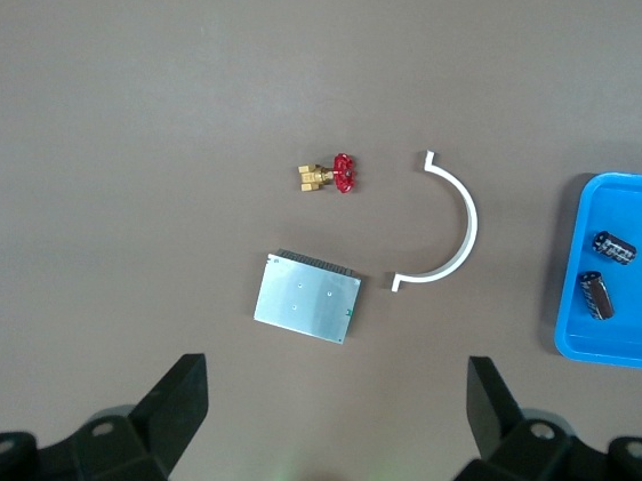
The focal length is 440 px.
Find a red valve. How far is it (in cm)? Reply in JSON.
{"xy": [344, 173], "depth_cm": 57.2}
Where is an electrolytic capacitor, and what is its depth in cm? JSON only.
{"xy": [591, 281], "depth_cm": 59.8}
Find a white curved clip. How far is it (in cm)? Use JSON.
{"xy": [433, 275], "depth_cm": 60.8}
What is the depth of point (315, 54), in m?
0.591
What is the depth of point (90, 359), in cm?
68.0
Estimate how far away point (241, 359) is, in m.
0.668
